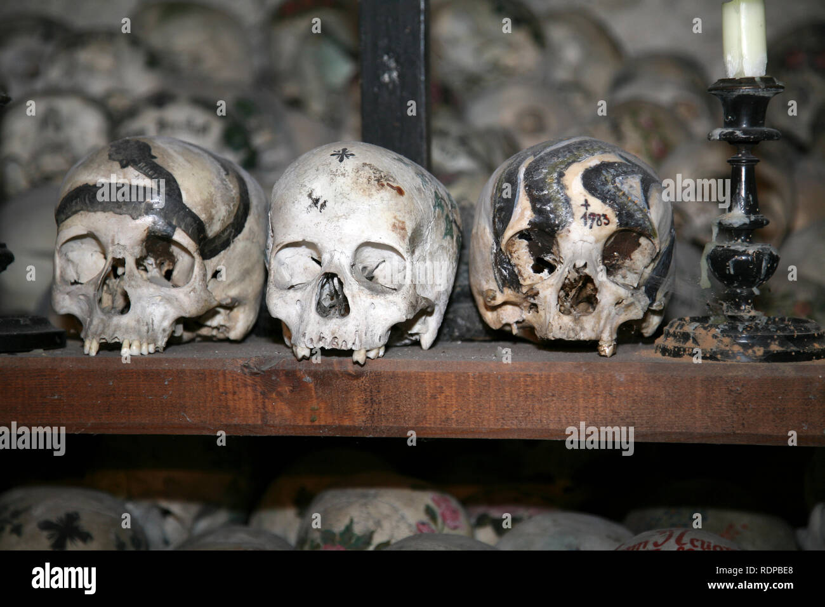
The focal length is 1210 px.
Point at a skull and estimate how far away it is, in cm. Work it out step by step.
Position in the image: (359, 250)
Edges: (352, 359), (369, 145)
Size in the image = √((369 − 352)² + (359 − 145)²) = 215 px
True size ≈ 15.5 cm
Depth = focal length × true size / size in the image = 1210 × 15.5 / 215 = 87.2 cm
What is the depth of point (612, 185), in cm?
85.1
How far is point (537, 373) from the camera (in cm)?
84.4
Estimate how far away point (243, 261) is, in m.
0.936
